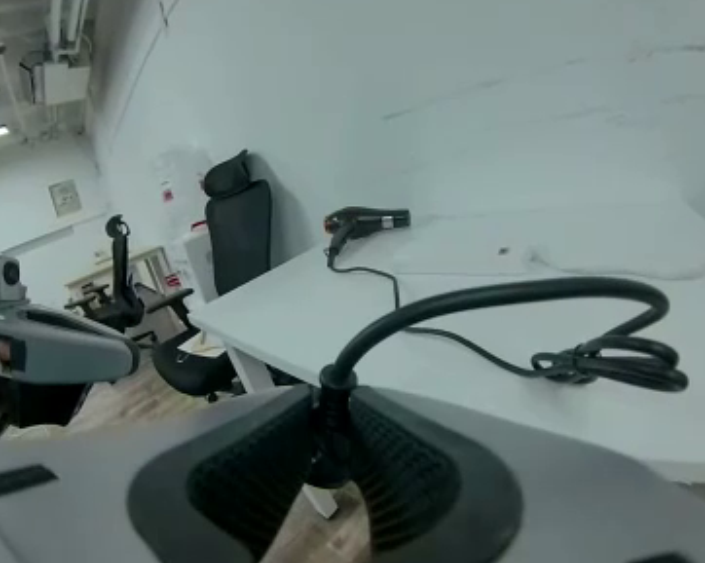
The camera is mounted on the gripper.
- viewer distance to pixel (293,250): 1.258 m
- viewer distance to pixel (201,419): 0.080 m
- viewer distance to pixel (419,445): 0.075 m
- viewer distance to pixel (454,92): 0.601 m
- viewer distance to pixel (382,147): 0.787 m
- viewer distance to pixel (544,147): 0.544 m
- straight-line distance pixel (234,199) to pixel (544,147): 1.149 m
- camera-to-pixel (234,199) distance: 1.195 m
